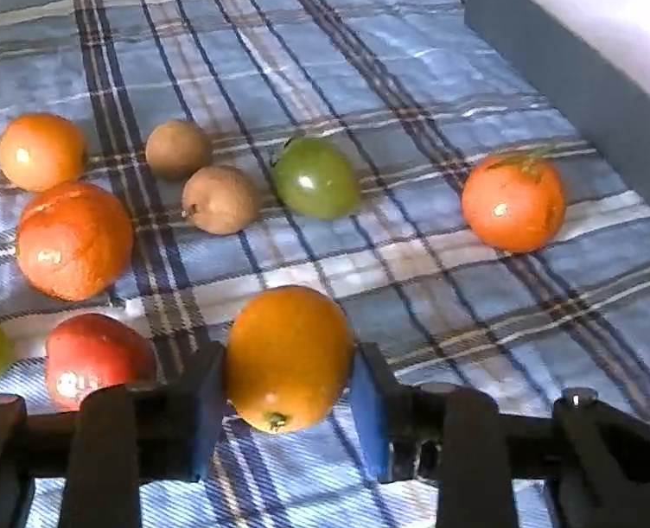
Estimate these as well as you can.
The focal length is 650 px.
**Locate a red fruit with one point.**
(93,361)

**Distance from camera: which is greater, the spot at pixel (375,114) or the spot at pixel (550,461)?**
the spot at pixel (375,114)

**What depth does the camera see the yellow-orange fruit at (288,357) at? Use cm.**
13.7 centimeters

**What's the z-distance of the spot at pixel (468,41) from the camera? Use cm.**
34.4 centimeters

